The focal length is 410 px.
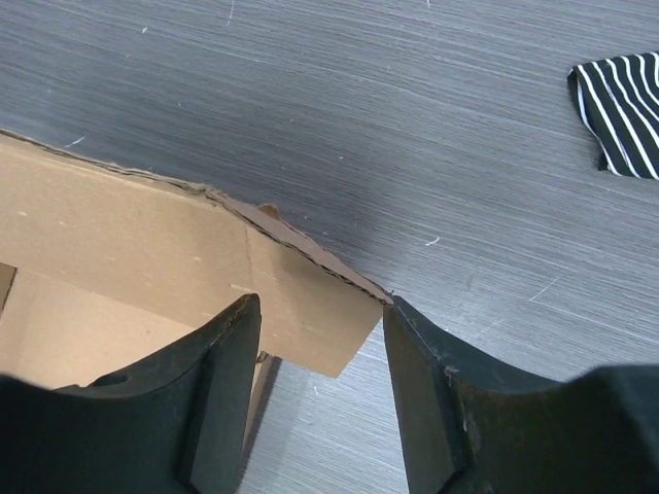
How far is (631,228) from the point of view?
0.301 metres

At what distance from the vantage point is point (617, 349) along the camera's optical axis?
1.009ft

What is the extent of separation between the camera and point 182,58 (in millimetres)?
357

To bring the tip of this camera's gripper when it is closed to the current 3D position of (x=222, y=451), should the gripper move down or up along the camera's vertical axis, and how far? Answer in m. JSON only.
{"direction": "down", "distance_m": 0.030}

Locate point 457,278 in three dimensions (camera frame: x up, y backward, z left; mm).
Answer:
(-22, -326, -108)

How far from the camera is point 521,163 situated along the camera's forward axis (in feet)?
1.025

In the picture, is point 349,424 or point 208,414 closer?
point 208,414

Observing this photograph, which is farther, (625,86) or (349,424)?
(349,424)

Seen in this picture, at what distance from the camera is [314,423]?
35.4 centimetres

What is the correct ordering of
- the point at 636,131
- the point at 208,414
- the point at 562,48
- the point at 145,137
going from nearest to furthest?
the point at 208,414, the point at 636,131, the point at 562,48, the point at 145,137

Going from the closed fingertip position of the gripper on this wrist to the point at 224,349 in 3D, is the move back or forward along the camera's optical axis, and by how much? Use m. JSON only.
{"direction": "back", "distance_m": 0.051}

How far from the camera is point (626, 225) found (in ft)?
0.990

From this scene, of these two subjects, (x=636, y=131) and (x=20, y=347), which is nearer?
(x=636, y=131)

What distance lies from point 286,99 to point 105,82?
17.6cm

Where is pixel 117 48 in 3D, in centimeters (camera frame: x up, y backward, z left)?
(18.6, -36.7, 18.9)

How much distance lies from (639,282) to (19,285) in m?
0.531

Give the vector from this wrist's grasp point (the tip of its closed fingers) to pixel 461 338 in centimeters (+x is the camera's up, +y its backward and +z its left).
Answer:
(-5.2, -17.9, -11.4)

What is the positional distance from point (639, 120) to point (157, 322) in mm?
403

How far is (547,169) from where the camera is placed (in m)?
0.309

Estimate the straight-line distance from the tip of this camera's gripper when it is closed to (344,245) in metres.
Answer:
0.194

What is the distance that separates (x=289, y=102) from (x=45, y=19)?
0.255 meters

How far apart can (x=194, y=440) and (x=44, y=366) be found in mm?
395

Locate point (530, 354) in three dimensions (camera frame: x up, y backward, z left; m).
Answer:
(-0.082, -0.319, -0.164)

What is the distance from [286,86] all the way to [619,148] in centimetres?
25.5

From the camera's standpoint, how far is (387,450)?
343 millimetres

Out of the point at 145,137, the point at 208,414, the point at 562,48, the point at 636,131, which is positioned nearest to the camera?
the point at 208,414

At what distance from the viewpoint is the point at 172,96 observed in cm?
36.1
